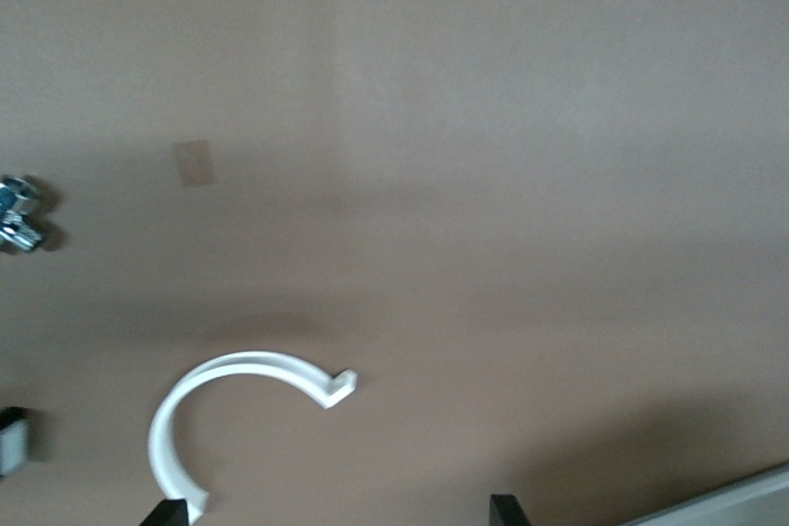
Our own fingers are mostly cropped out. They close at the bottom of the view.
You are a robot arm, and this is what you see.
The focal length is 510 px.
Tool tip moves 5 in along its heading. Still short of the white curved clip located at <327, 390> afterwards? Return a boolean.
true
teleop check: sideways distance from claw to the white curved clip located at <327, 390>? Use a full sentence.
The lateral shift required before the jaws line up with the white curved clip located at <327, 390> is 0.026 m left.
